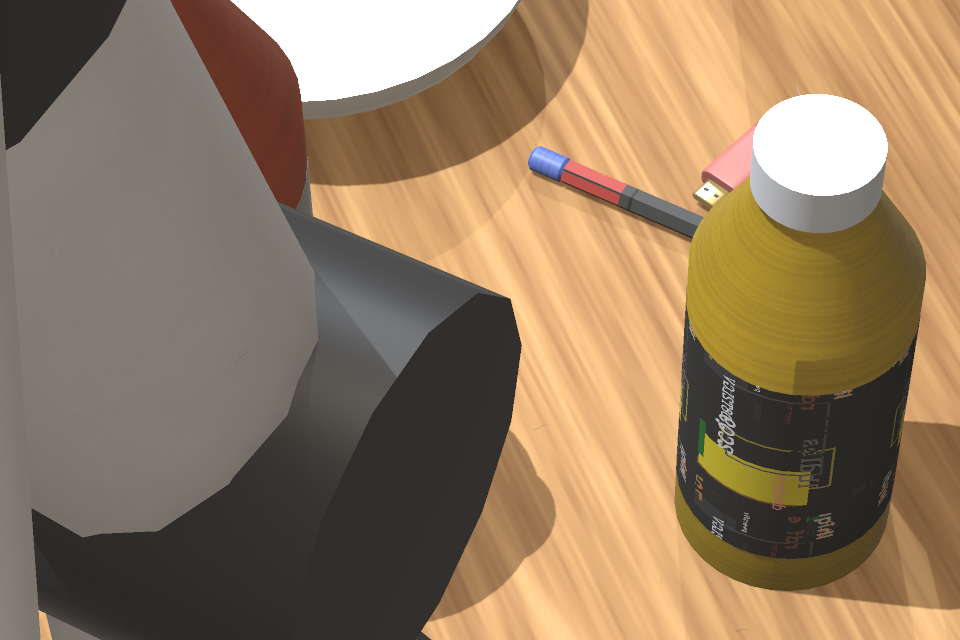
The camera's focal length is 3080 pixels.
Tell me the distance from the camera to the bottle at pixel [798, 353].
70.4 cm
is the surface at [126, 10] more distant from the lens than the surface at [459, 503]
no
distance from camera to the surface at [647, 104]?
88.3 cm
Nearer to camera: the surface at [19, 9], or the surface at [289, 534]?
the surface at [19, 9]
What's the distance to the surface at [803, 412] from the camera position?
72.1 cm
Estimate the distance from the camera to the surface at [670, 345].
83.0 cm
